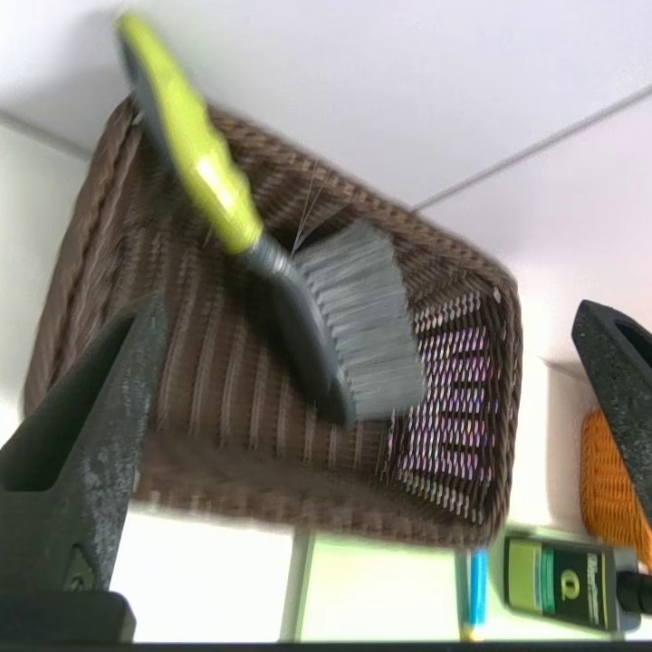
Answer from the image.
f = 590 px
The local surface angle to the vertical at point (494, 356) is 12 degrees.
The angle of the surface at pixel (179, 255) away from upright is 86 degrees.
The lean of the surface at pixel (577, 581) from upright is 2 degrees.
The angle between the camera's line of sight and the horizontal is 53 degrees.
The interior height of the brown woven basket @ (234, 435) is 10.0 centimeters.
